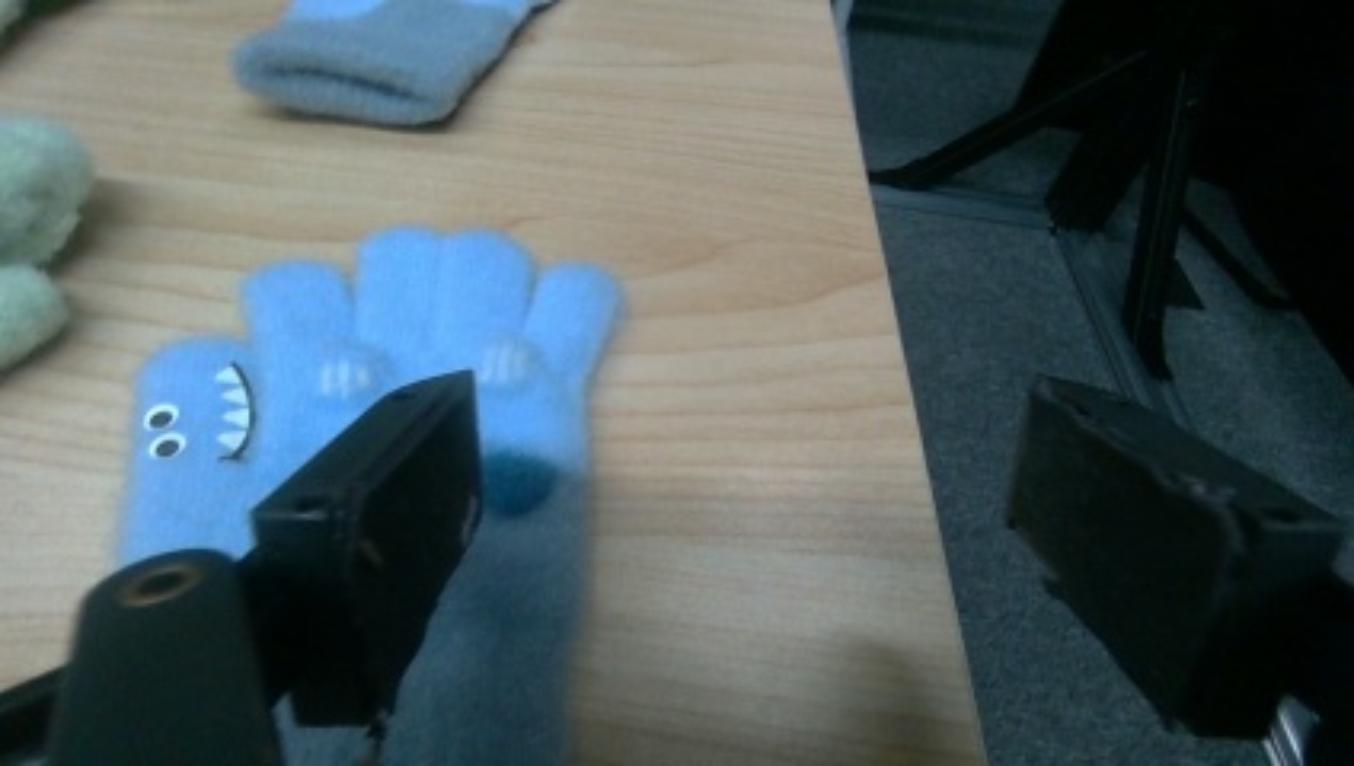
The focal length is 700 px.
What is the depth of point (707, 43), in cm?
24.8
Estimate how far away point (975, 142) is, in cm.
114.1
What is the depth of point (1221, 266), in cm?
113.4
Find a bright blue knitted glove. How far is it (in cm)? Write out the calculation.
Pixel: (378, 62)
Edges: (234, 62), (493, 62)
Apparent span = 493 - 234 = 259 px
Physical span ≈ 6.8 cm
Distance = focal length · physical span / apparent span = 700 · 6.8 / 259 = 18.4 cm
